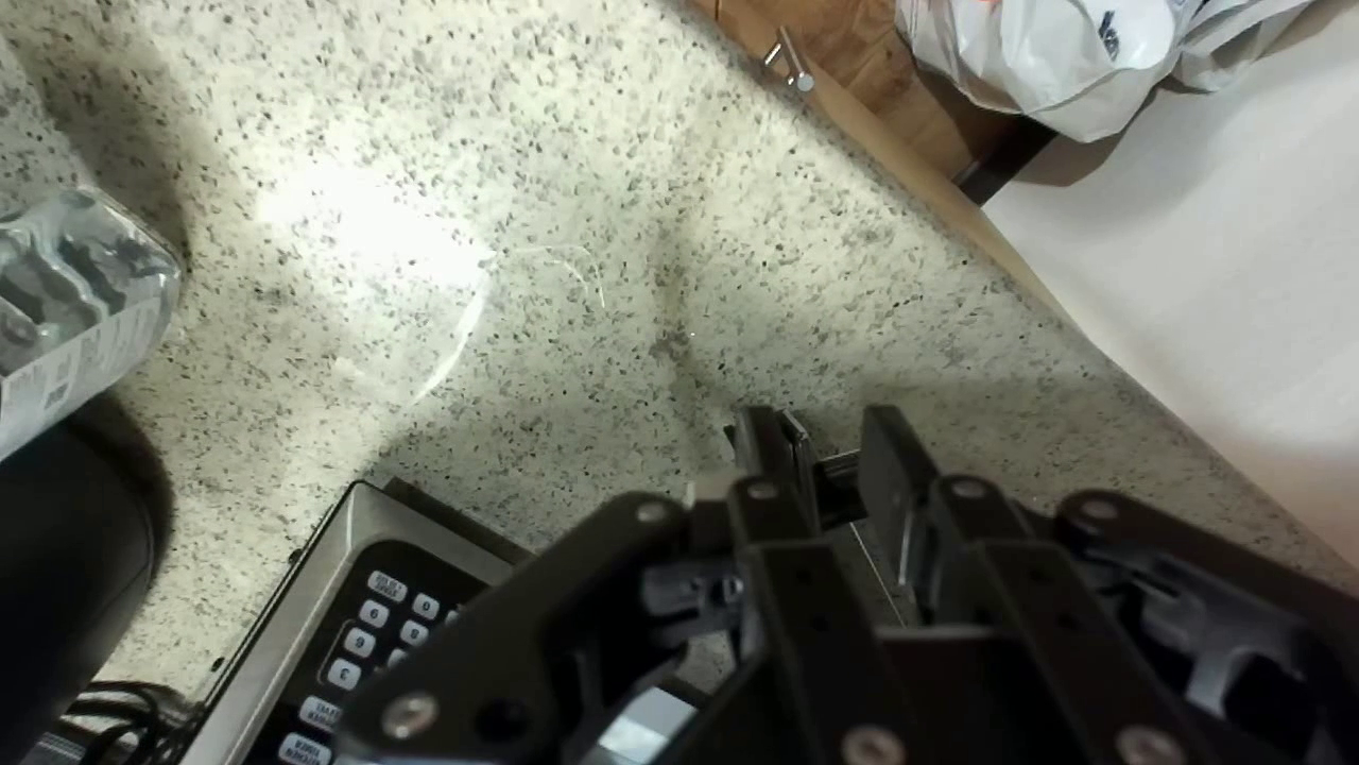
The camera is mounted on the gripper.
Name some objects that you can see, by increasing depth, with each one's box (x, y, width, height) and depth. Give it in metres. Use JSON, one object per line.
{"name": "clear plastic package", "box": [0, 189, 183, 270], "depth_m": 0.306}
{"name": "black rounded object", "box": [0, 425, 156, 340], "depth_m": 0.360}
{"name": "black cable", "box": [66, 698, 89, 29], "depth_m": 0.501}
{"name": "black cable", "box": [86, 681, 101, 26], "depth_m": 0.506}
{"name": "white plastic bag", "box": [897, 0, 301, 141], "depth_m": 0.676}

